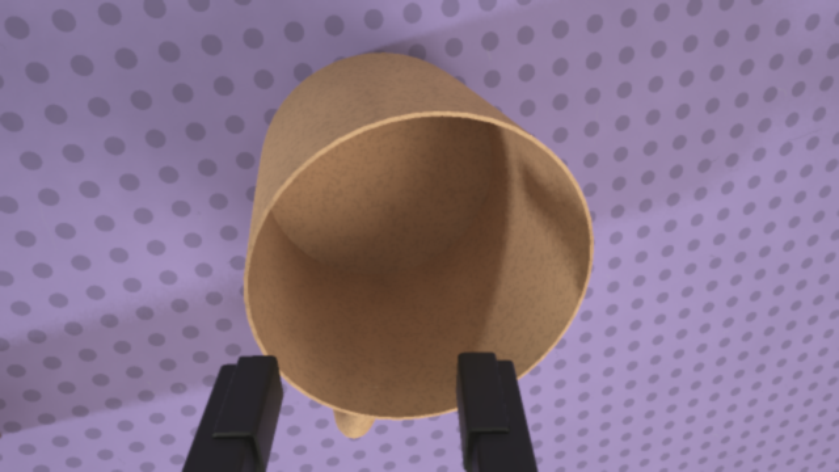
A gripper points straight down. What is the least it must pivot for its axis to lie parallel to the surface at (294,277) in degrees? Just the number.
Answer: 1
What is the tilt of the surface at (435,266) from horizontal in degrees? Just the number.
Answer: 89
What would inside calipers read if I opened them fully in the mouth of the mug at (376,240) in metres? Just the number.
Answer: 0.10
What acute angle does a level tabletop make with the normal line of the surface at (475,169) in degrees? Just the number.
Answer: 90
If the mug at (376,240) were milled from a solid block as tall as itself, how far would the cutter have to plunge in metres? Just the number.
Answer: 0.09
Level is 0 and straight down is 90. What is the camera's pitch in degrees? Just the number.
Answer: 60
